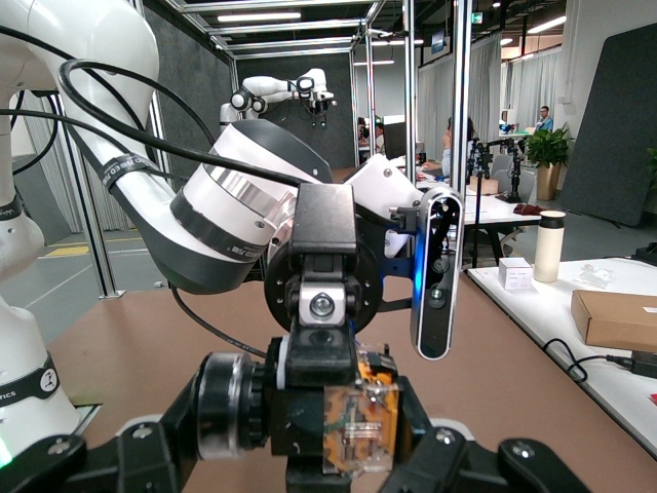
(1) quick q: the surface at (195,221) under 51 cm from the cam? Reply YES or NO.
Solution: YES
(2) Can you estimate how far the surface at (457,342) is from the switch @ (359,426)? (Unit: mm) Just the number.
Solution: 852
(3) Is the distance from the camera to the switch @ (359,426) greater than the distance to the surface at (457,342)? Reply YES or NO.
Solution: NO
